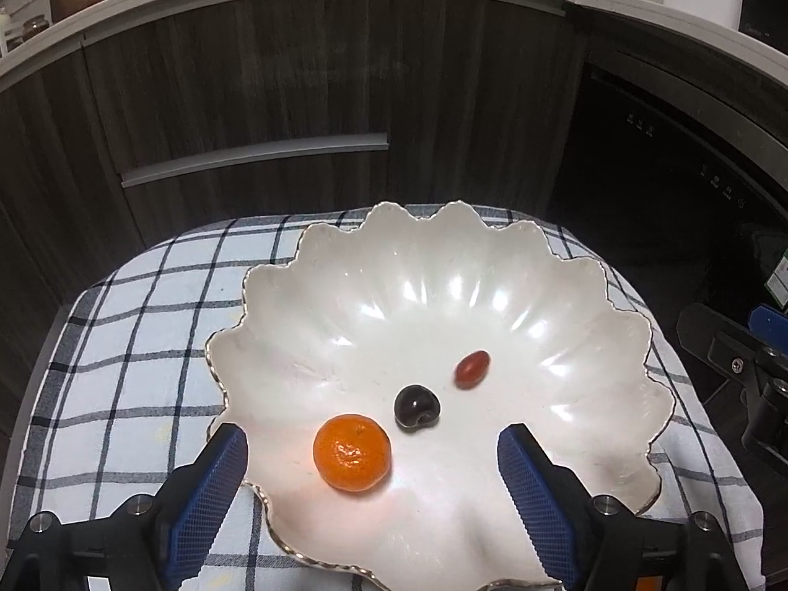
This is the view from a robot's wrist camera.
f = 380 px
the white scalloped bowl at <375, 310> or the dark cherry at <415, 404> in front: dark cherry
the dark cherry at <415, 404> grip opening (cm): 2.8
